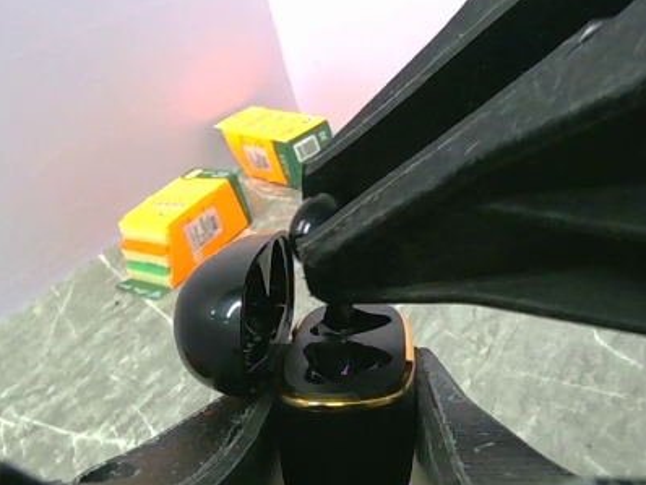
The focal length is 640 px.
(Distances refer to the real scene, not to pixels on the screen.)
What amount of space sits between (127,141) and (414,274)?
2.475 feet

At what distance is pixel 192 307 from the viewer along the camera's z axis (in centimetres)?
9.8

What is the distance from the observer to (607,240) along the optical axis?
0.351ft

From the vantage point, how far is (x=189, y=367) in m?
0.10

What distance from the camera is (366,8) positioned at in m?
0.82

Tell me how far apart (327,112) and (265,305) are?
0.87m

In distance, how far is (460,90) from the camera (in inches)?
4.49

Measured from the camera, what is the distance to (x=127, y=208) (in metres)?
0.83

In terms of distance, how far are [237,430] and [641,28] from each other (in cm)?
7.6

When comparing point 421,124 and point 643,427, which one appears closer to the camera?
point 421,124

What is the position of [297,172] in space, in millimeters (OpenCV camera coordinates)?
(-30, -87, 816)

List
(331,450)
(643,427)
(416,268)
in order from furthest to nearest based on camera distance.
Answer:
(643,427) > (416,268) > (331,450)

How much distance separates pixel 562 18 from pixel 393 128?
3.5 cm

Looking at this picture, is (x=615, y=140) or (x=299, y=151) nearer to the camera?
(x=615, y=140)

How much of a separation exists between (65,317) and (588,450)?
21.34 inches

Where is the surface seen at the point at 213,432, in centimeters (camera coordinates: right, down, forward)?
(-1.5, 2.7, 9.0)

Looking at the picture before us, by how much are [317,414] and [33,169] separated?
2.355 feet

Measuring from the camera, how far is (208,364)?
0.316 feet

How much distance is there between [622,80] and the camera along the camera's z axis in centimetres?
7.8

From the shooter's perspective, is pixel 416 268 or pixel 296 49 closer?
pixel 416 268

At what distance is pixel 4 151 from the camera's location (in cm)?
70.8

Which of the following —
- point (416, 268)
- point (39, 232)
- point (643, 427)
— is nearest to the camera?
point (416, 268)

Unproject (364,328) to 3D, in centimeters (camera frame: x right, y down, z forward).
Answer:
(0.8, 1.7, 12.5)
